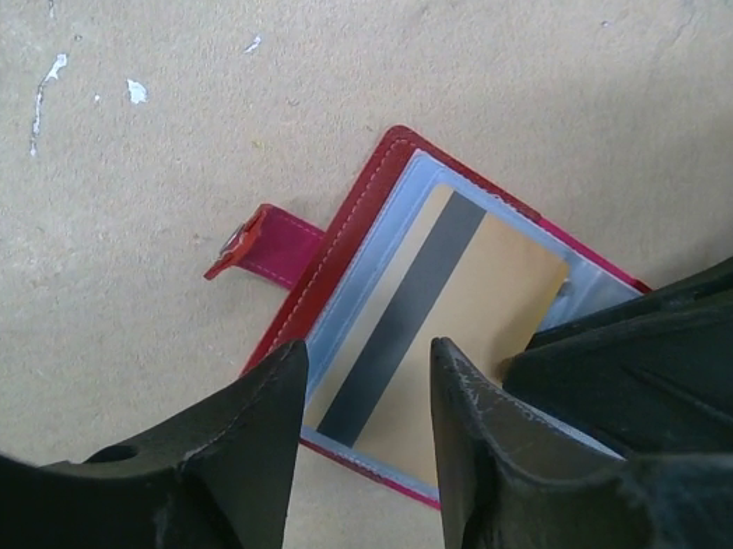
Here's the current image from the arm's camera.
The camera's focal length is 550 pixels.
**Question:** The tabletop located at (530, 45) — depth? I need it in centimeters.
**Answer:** about 17.4 centimetres

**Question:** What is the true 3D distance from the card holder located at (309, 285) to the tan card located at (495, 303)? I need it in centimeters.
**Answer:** about 5.9 centimetres

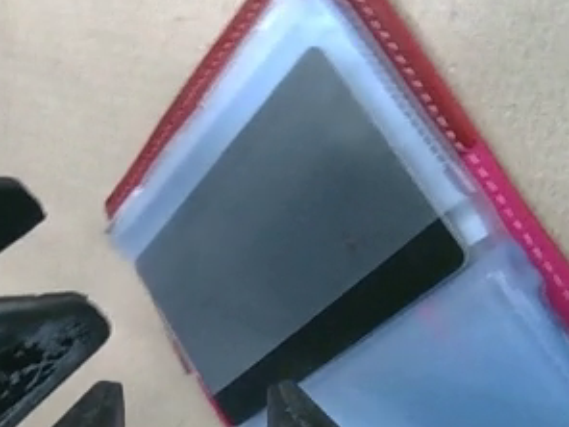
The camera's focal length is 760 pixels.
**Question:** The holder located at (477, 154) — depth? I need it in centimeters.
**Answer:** about 14.6 centimetres

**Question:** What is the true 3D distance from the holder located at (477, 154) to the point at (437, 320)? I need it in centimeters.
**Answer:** about 3.2 centimetres

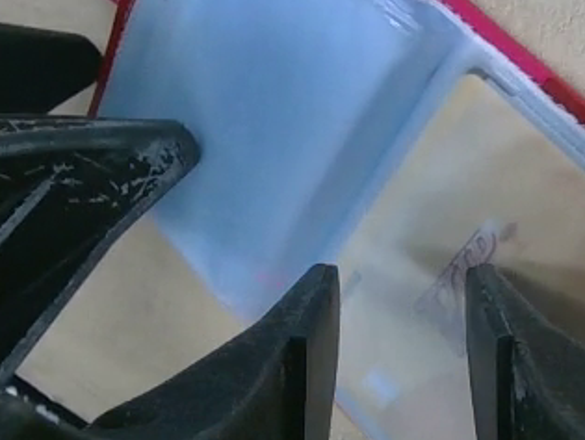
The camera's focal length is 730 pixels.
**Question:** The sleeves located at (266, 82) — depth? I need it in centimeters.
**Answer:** about 16.5 centimetres

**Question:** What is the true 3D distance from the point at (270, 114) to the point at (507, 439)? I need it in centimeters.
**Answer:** about 10.0 centimetres

